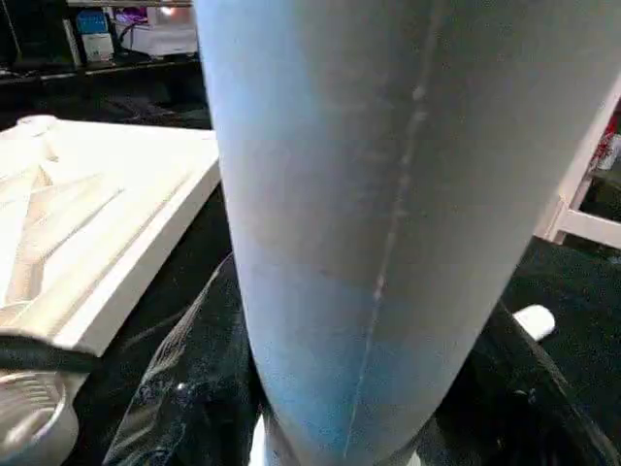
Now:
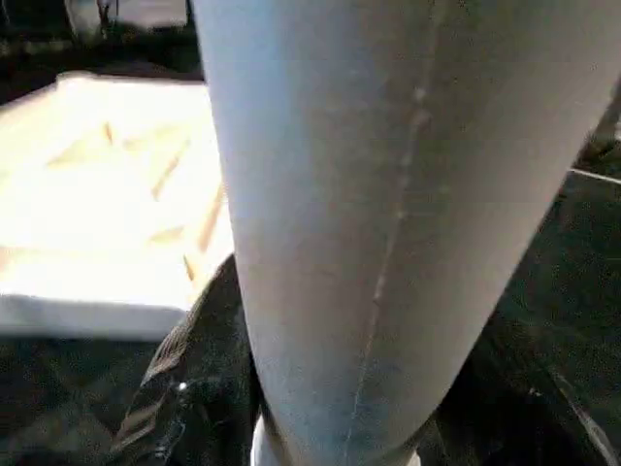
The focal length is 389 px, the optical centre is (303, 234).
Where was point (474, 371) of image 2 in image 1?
on the gripper
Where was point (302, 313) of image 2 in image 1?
moved
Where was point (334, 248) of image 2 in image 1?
moved
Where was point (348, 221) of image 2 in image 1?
moved
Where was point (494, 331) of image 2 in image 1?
on the gripper
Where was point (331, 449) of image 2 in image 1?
moved
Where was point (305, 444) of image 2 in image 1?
moved
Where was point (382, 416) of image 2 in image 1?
on the gripper
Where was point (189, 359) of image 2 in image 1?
on the gripper
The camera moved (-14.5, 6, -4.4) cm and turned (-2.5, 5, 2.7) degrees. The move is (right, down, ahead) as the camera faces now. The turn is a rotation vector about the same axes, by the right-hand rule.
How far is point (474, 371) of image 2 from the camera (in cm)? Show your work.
Match in image 1: it moves with the camera, so can't triangulate
Estimated depth ≈ 6.9 cm
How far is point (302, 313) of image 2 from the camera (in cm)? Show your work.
Match in image 1: it moved, so can't triangulate
Estimated depth ≈ 5.7 cm
